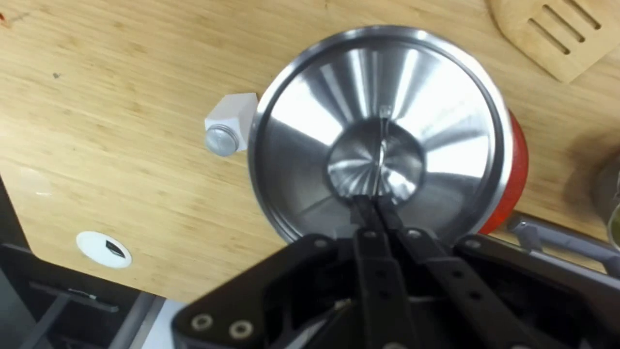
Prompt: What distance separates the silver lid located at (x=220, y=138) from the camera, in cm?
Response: 32.9 cm

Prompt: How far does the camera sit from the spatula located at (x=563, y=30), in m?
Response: 0.277 m

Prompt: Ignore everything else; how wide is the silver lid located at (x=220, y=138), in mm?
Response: 32 mm

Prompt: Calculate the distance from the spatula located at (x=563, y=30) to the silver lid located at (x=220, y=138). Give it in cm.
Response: 29.5 cm

